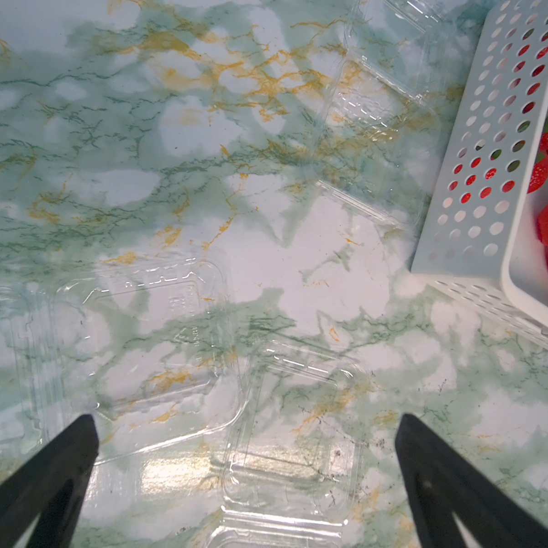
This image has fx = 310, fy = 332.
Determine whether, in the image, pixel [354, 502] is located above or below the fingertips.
Pixel [354, 502] appears below the fingertips in the image.

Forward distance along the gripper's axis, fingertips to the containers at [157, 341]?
Approximately 0.100 m.

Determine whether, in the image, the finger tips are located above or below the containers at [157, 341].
In the image, the finger tips are below the containers at [157, 341].

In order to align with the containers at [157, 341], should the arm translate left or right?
Hmm, left.

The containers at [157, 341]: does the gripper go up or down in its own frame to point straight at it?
Move down.

